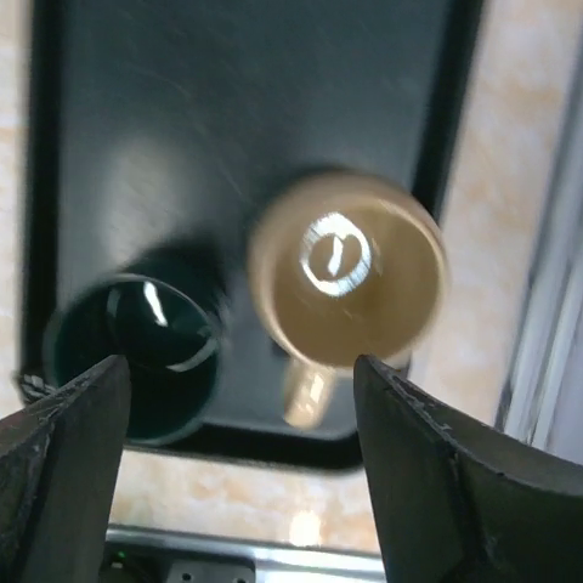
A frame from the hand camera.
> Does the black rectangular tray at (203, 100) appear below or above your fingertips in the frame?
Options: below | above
above
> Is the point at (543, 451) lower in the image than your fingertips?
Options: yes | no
yes
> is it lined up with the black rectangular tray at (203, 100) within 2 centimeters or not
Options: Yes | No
No
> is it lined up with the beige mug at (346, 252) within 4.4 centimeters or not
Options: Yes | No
No
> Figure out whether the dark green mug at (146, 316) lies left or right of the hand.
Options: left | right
left
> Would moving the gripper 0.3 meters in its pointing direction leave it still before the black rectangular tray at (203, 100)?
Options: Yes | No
No
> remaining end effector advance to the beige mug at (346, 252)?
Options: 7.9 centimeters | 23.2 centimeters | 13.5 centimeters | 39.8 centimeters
13.5 centimeters
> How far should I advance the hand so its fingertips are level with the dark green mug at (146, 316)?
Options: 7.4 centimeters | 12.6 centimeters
12.6 centimeters
